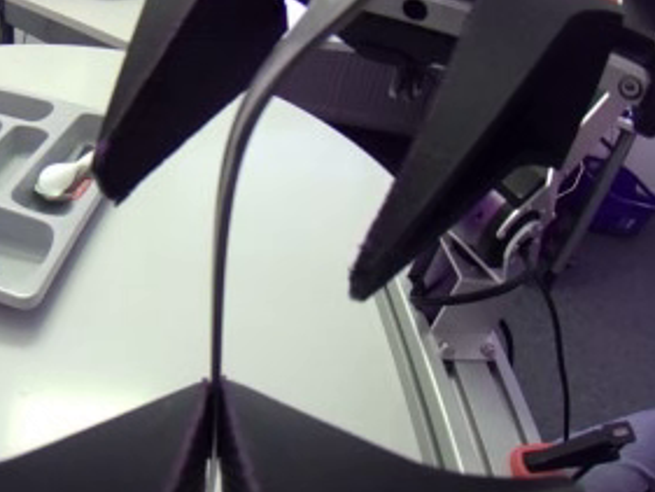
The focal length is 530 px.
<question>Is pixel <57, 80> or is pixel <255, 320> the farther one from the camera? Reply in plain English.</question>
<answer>That's pixel <57, 80>.</answer>
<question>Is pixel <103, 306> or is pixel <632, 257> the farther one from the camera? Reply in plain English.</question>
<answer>That's pixel <632, 257>.</answer>
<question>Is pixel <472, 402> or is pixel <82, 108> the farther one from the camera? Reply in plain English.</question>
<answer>That's pixel <82, 108>.</answer>
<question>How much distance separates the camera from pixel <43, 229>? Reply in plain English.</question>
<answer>Roughly 371 mm from the viewpoint.</answer>
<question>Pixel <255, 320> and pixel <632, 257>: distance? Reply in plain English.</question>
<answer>It's about 2645 mm.</answer>
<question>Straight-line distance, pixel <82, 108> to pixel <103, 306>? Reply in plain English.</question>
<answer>It comes to 264 mm.</answer>
